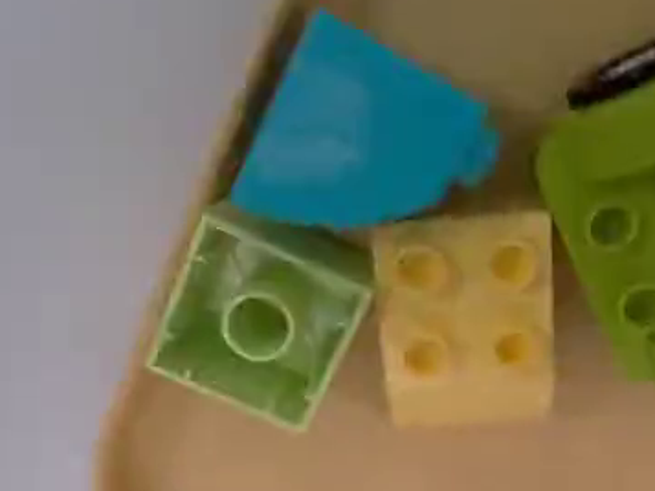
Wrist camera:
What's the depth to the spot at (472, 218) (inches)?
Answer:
5.0 inches.
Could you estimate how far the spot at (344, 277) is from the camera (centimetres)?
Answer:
The camera is 12.8 centimetres from the spot at (344, 277).
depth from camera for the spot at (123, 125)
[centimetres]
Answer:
Looks like 15.2 centimetres.
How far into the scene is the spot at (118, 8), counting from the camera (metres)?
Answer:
Somewhere near 0.147 metres.
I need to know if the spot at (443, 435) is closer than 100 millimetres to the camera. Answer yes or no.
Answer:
no
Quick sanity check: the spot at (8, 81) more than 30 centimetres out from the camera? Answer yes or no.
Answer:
no
